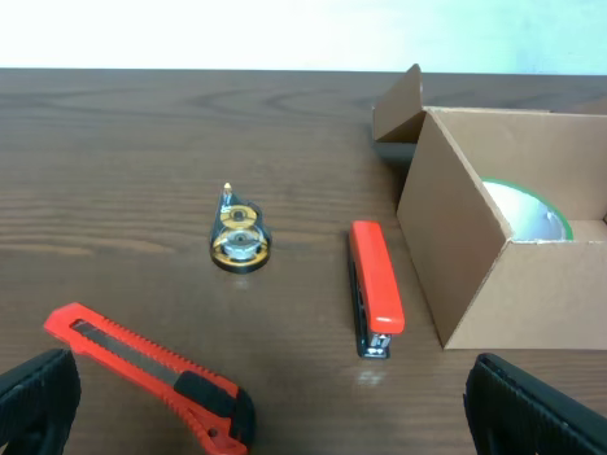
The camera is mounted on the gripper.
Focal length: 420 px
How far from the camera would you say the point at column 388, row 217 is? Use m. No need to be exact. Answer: 0.37m
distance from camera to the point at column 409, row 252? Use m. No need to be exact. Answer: 0.34m
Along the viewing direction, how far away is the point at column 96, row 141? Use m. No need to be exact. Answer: 0.41m
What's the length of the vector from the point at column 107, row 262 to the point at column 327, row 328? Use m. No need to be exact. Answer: 0.17m
